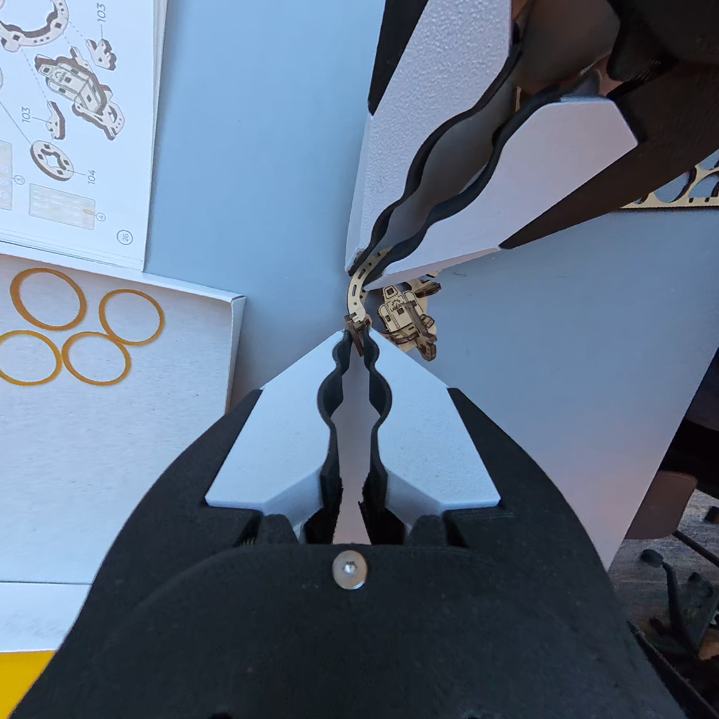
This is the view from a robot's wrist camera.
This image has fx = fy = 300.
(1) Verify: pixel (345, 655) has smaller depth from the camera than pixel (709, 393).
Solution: Yes.
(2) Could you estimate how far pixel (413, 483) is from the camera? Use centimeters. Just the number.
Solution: 6.8
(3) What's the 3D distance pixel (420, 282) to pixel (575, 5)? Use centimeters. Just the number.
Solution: 10.1
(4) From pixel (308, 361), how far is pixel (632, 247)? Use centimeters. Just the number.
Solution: 21.8
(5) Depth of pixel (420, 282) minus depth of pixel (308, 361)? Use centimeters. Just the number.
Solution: 5.4
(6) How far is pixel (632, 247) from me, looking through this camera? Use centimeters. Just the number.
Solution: 18.9
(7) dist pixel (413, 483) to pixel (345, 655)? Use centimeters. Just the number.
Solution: 3.2
